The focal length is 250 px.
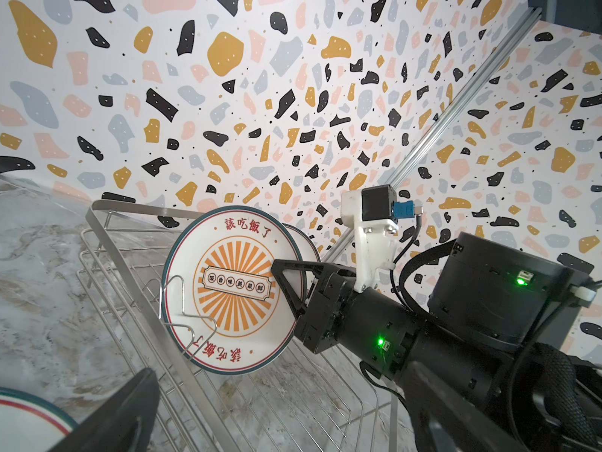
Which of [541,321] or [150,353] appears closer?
[541,321]

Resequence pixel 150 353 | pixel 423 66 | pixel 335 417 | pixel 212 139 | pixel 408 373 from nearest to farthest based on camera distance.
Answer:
pixel 408 373 < pixel 150 353 < pixel 335 417 < pixel 212 139 < pixel 423 66

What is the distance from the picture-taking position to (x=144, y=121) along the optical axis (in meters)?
0.427

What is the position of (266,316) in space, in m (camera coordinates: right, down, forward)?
(-0.039, 0.096, 0.277)

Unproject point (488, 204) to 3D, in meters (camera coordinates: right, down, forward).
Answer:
(0.514, -0.052, 0.746)

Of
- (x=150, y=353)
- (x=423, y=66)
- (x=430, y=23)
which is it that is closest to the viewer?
(x=150, y=353)

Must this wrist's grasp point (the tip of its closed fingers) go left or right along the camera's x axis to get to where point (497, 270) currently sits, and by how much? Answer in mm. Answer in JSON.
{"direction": "right", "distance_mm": 127}

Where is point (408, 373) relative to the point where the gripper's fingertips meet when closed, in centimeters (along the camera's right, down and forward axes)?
(4.7, -0.5, 0.2)

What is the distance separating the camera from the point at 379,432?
0.478 meters

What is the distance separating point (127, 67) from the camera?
37.9 centimetres

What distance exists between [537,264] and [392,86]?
2.096 feet

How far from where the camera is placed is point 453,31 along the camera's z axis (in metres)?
0.692

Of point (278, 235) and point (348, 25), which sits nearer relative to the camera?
point (278, 235)

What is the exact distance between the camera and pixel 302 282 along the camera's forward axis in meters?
0.272

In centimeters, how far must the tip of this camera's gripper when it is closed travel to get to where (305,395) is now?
39.3

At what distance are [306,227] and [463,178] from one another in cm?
48.1

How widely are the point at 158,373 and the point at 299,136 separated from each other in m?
0.519

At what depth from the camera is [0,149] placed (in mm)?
344

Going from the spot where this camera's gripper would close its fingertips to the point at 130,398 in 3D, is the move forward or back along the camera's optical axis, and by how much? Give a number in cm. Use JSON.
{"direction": "back", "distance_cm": 2.0}

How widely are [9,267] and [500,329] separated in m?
0.457

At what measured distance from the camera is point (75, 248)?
33.0 cm

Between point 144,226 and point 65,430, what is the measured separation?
1.181 ft

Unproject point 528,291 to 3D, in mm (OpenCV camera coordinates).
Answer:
(132, 36, 158)

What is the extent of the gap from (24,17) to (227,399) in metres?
0.521

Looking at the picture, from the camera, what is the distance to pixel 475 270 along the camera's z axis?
16.9 cm

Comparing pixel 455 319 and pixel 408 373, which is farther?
pixel 455 319

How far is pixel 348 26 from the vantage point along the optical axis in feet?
1.763
